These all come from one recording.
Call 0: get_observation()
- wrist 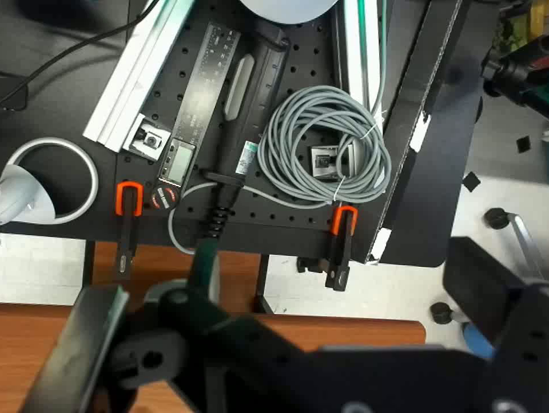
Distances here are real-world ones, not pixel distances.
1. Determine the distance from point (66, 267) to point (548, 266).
190.9 cm
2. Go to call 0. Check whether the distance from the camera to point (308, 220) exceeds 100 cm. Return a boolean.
False
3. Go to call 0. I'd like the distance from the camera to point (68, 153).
46.8 cm
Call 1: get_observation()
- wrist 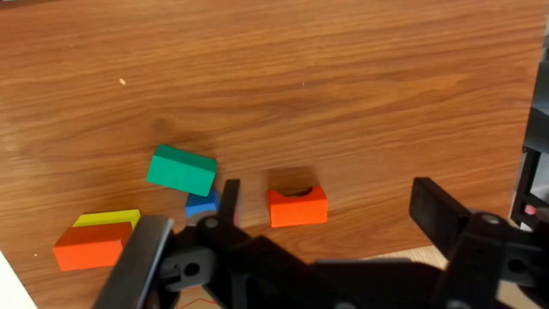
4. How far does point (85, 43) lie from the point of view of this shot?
27.2 cm
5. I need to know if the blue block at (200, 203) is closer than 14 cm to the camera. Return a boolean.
False
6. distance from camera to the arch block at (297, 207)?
32.8 cm
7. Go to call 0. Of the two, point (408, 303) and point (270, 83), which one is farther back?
Point (408, 303)
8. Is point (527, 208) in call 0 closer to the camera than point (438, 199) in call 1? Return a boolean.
False
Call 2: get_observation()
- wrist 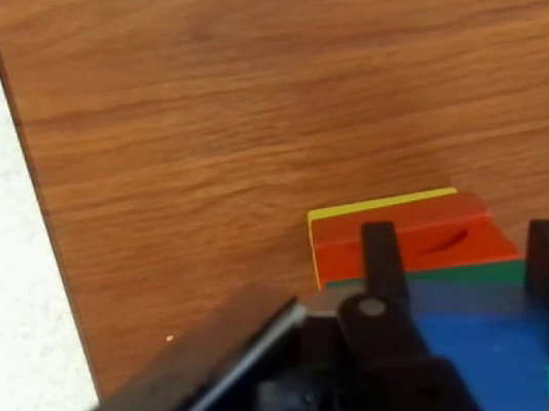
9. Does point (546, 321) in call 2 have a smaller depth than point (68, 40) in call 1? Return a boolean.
True
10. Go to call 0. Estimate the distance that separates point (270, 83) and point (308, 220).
18.1 cm
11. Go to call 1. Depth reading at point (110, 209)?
33.9 cm
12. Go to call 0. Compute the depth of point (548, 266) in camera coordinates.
185.9 cm
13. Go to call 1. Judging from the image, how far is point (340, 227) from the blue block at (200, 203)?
17.2 cm
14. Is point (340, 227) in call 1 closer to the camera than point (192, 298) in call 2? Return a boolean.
False
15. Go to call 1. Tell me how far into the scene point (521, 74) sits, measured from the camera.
32.3 cm
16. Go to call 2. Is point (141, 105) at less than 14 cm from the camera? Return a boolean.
False
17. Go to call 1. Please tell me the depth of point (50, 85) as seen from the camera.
28.3 cm
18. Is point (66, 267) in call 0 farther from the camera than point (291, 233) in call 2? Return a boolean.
True
